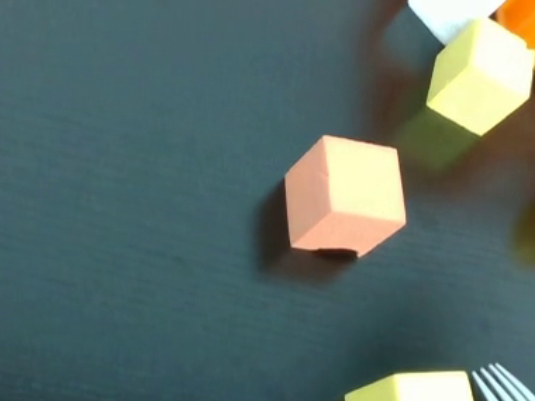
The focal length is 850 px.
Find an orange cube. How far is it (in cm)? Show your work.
Pixel: (344, 187)
Endpoints: (286, 189), (403, 202)
Apparent size = √((403 - 286)² + (202 - 189)²) = 118 px
Real size ≈ 5.1 cm
Distance from the camera = focal length · real size / apparent size = 850 · 5.1 / 118 = 36.7 cm
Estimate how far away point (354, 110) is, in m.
0.419
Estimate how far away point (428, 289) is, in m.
0.398
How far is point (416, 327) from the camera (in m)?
0.386
